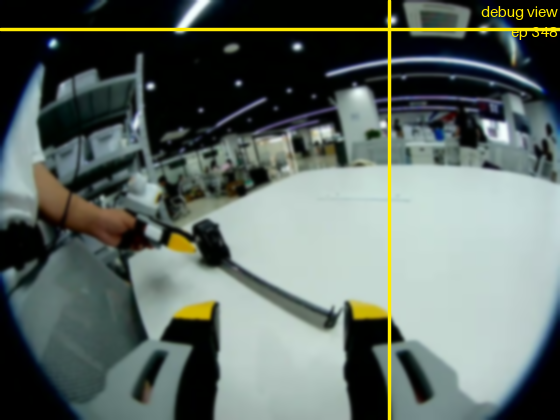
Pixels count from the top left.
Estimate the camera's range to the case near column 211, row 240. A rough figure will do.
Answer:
I'd say 338mm.
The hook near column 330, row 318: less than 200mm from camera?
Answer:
yes
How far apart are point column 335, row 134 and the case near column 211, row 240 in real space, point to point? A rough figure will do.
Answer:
Close to 5736mm.
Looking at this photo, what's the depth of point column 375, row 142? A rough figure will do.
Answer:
Depth: 1115mm.
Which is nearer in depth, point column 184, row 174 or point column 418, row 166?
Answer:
Point column 418, row 166 is in front.
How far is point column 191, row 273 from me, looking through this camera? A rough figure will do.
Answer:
That's 335mm.
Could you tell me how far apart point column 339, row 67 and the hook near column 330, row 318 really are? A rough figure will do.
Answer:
It's about 4605mm.
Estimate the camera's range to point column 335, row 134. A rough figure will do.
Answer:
It's about 5147mm away.
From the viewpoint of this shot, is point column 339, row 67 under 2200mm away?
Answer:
no
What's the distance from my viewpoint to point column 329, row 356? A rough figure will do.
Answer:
136mm, roughly.
